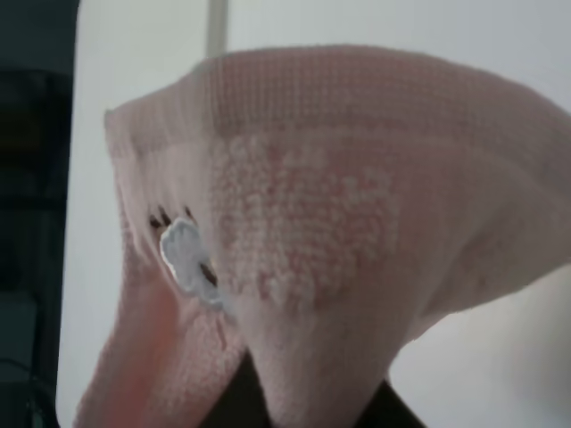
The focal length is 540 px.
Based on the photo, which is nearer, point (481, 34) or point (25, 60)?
point (481, 34)

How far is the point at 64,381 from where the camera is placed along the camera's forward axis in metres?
0.778

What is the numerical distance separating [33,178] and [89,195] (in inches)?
56.66

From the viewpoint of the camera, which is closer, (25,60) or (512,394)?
(512,394)

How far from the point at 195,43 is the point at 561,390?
0.373 meters

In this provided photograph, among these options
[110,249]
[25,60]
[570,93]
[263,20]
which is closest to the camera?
[570,93]

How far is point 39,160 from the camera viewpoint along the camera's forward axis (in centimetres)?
196.2

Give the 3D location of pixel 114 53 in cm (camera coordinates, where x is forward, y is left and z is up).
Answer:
(61.5, 19.2, 18.7)

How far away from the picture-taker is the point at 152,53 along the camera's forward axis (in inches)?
20.85

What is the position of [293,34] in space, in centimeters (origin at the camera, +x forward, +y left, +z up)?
(34.8, -0.6, 11.9)

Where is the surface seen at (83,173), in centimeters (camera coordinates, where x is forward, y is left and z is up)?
(71.1, 26.3, 5.9)

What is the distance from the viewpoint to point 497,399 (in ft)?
0.762

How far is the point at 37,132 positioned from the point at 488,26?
1.960m

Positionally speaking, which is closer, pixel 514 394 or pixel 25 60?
pixel 514 394

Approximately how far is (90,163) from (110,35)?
0.160m

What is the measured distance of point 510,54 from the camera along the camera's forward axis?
22.6 centimetres

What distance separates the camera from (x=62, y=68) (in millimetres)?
1789

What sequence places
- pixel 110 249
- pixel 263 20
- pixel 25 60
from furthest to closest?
pixel 25 60 → pixel 110 249 → pixel 263 20

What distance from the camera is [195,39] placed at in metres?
0.456

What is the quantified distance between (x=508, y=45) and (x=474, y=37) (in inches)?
0.71

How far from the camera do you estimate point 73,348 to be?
74.5 centimetres

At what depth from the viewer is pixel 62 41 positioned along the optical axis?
1751mm

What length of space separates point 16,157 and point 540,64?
6.610 ft
